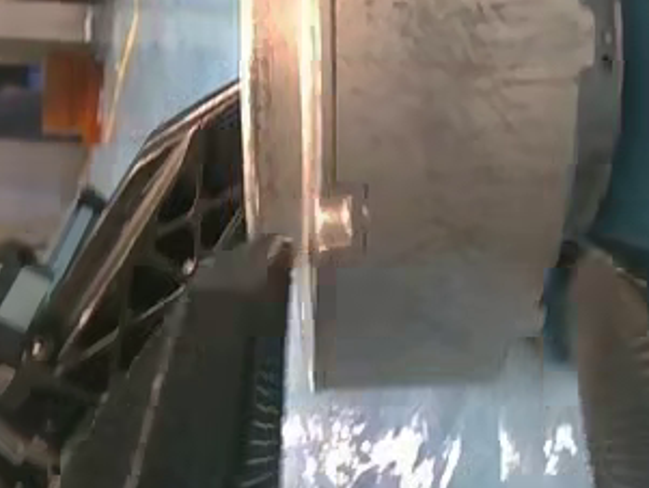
Pixel 492,344 is how far from the camera?
(A) 10.4 cm
(B) 21.9 cm
A
How far is pixel 281,1 from me, looking through this camera?
(A) 9.2 cm
(B) 6.1 cm
A
Please report the distance between the lens and pixel 399,113.
(A) 8.6 cm
(B) 13.9 cm
A
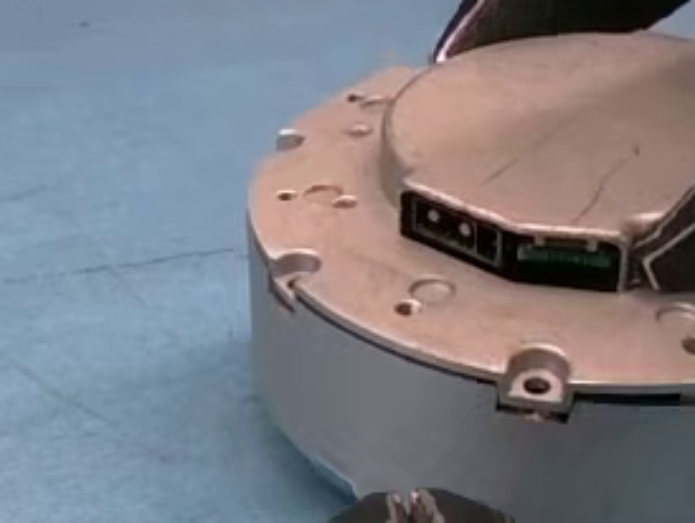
Pixel 483,354 is how far from the camera?
(A) 5.2 cm
(B) 21.1 cm
(C) 42.5 cm
(D) 10.4 cm
D
How far is pixel 298,481 from me, looking through this camera?
(A) 6.8 cm
(B) 14.3 cm
B
Please report the distance between the lens and pixel 665,445.
(A) 18.9 cm
(B) 10.3 cm
(C) 34.7 cm
B
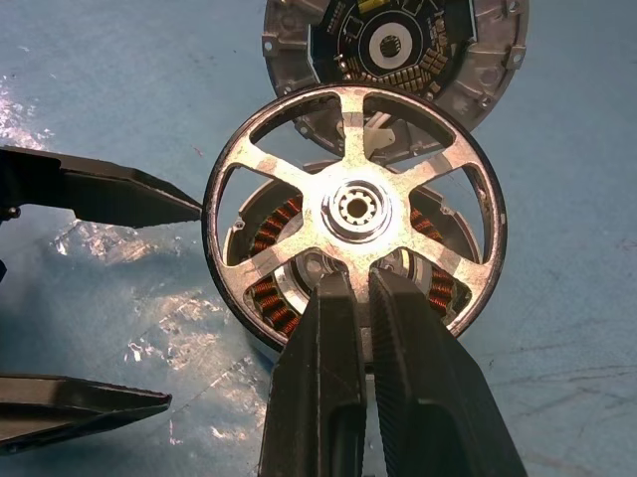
Pixel 285,228 is how far from the camera?
(A) 8.6 cm
(B) 12.3 cm
B
How far is pixel 375,47 from me, looking through this camera?
(A) 14.3 cm
(B) 7.6 cm
A
Please report the distance between the lens and pixel 80,100.
(A) 252.3 cm
(B) 24.0 cm
(C) 115.1 cm
(D) 52.5 cm
B
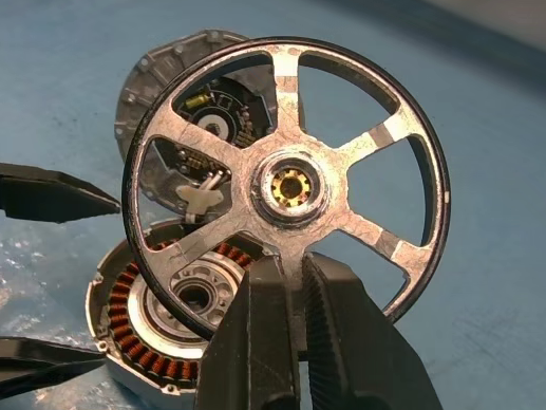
Pixel 53,187 is how far from the camera?
(A) 53.0 cm
(B) 18.2 cm
(C) 31.0 cm
(D) 10.6 cm
B
How far is pixel 297,48 from me, looking through this camera?
(A) 3.5 cm
(B) 18.3 cm
(C) 6.1 cm
(D) 10.6 cm
D
Please report the distance between the lens and pixel 93,357.
(A) 15.2 cm
(B) 28.9 cm
A
